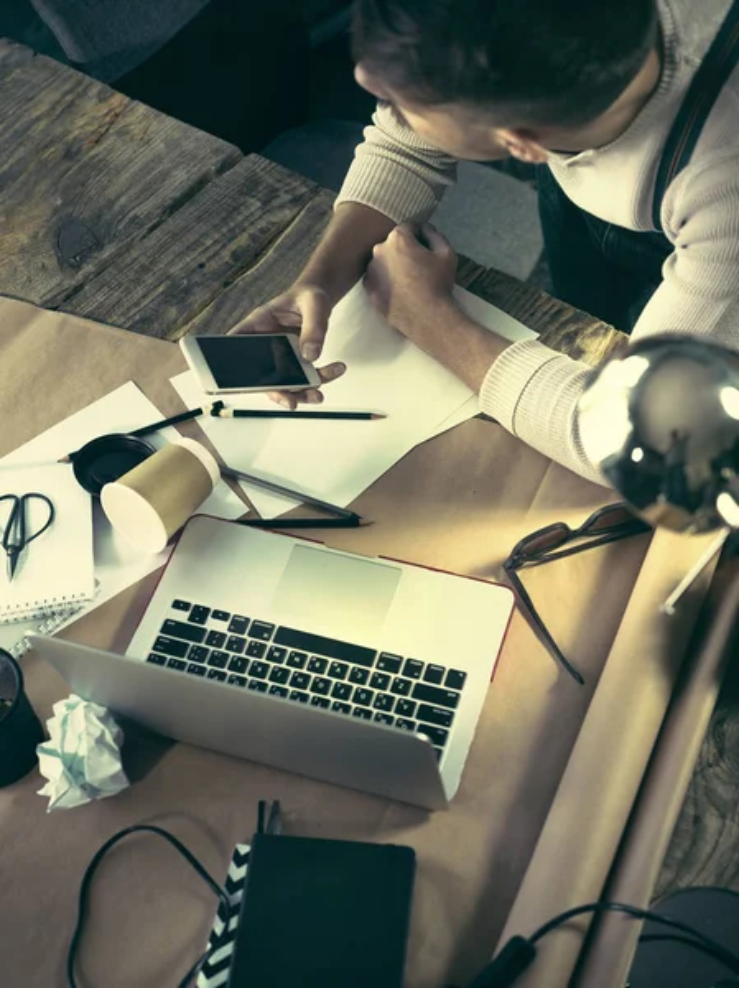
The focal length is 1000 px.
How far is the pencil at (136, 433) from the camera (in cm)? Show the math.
Edges: (58, 459), (224, 407)
True size across the line of sight: about 19.2 cm
Apparent size = sqrt((224 - 58)^2 + (459 - 407)^2) = 174 px
Depth = focal length * true size / apparent size = 1000 * 19.2 / 174 = 110.3 cm
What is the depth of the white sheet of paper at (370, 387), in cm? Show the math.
Edges: (260, 478), (479, 298)
True size across the line of sight: about 31.1 cm
Apparent size = sqrt((479 - 260)^2 + (478 - 298)^2) = 283 px
Depth = focal length * true size / apparent size = 1000 * 31.1 / 283 = 109.9 cm
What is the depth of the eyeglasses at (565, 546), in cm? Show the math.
Edges: (622, 503), (555, 661)
True size across the line of sight: about 17.1 cm
Apparent size = sqrt((622 - 555)^2 + (661 - 503)^2) = 172 px
Depth = focal length * true size / apparent size = 1000 * 17.1 / 172 = 99.4 cm
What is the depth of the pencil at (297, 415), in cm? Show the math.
Edges: (210, 413), (385, 416)
True size across the line of sight: about 19.3 cm
Apparent size = sqrt((385 - 210)^2 + (416 - 413)^2) = 175 px
Depth = focal length * true size / apparent size = 1000 * 19.3 / 175 = 110.3 cm
